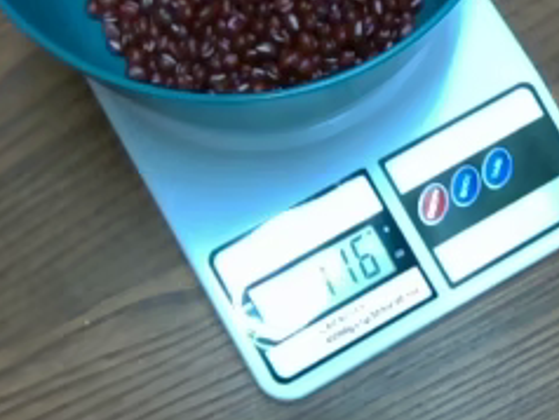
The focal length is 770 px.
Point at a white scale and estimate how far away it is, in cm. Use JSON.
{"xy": [355, 221], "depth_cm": 28.8}
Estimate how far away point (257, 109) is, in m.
0.221
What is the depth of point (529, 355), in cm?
30.0
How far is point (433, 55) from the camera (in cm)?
29.5
